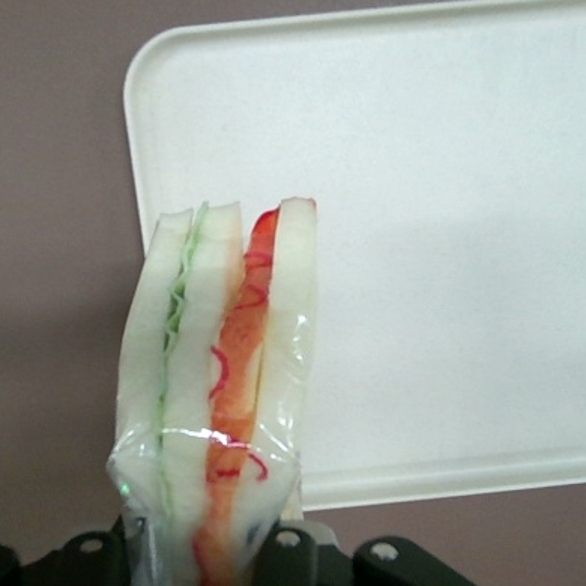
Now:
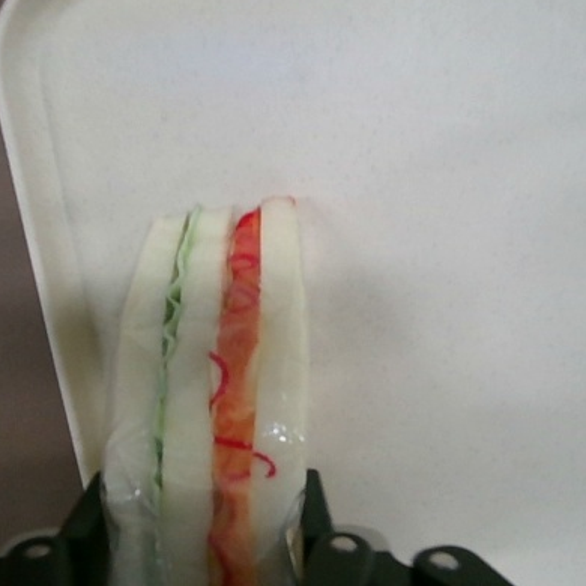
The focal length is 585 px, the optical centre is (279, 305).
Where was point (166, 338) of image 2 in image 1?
moved
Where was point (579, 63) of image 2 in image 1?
[469, 113]
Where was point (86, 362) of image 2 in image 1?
hidden
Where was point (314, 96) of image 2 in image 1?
[316, 122]
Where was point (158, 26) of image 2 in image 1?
[224, 73]
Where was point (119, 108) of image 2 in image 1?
[197, 121]
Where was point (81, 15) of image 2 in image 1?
[177, 63]
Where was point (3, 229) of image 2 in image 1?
[115, 191]
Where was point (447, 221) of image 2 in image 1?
[391, 201]
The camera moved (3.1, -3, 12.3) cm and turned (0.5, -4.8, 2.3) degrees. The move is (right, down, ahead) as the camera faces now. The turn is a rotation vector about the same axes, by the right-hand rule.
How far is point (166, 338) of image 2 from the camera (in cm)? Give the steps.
Match in image 1: it moved, so can't triangulate
Estimated depth ≈ 15.6 cm
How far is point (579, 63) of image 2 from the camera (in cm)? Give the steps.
Match in image 1: (469, 113)
Lens distortion: small
Corrected for the turn = (469, 113) rotated by (-0.5, 4.8, -2.3) degrees = (516, 104)
Disparity in x = 516 - 579 = -63 px
Pixels from centre = 516 - 279 = 237 px
Depth = (focal length * move right - pixels from centre * move ahead) / disparity = (585 * 3.1 - 237 * 12.3) / (-63) = (1813.5 - 2915.1) / (-63) = -1101.6 / (-63) = 17.5 cm
